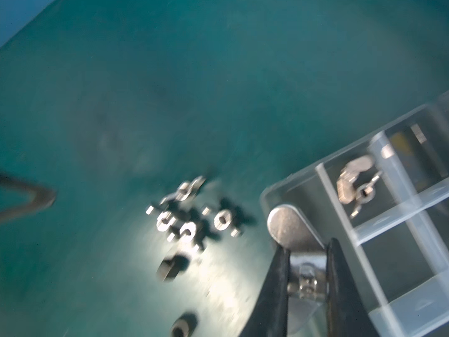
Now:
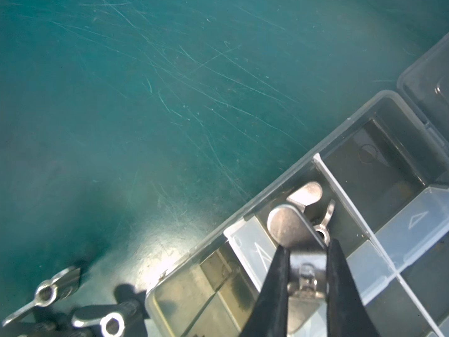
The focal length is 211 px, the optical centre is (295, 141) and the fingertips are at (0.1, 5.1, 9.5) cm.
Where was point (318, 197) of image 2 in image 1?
[370, 164]
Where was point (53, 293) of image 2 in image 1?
[187, 193]
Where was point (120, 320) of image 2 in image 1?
[227, 217]
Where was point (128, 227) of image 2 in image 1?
[234, 162]
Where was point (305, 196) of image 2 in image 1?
[362, 162]
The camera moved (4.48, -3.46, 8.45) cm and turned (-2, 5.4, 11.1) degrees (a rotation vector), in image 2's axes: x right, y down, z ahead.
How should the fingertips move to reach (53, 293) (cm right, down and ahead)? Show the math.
Match in image 1: (187, 193)
Lens distortion: small
Without the rotation = (187, 193) rotated by (2, -5.4, -11.1) degrees = (174, 210)
Parallax in x = 174 - 53 = 121 px
Pixels from centre = 174 - 295 = -121 px
Depth = (focal length * move right - pixels from centre * move ahead) / parallax = (211 * 4.48 - (-121) * 8.45) / 121 = (945.28 - (-1022.45)) / 121 = 1967.73 / 121 = 16.3 cm
Right of the camera ≈ -18.7 cm
Down from the camera ≈ 11.0 cm
From the fingertips = (right, down, depth) - fingertips = (-18.7, 11.0, 16.3) - (0.1, 5.1, 9.5) = (-18.8, 5.9, 6.8) cm
Between the fingers? no
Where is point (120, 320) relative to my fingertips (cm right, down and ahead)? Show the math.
Match in image 1: (227, 217)
Lens distortion: small
Without the rotation = (227, 217) rotated by (2, -5.4, -11.1) degrees = (221, 225)
Parallax in x = 221 - 120 = 101 px
Pixels from centre = 221 - 295 = -74 px
Depth = (focal length * move right - pixels from centre * move ahead) / parallax = (211 * 4.48 - (-74) * 8.45) / 101 = (945.28 - (-625.3)) / 101 = 1570.58 / 101 = 15.6 cm
Right of the camera ≈ -13.0 cm
Down from the camera ≈ 12.4 cm
From the fingertips = (right, down, depth) - fingertips = (-13.0, 12.4, 15.6) - (0.1, 5.1, 9.5) = (-13.1, 7.3, 6.1) cm
Between the fingers? no
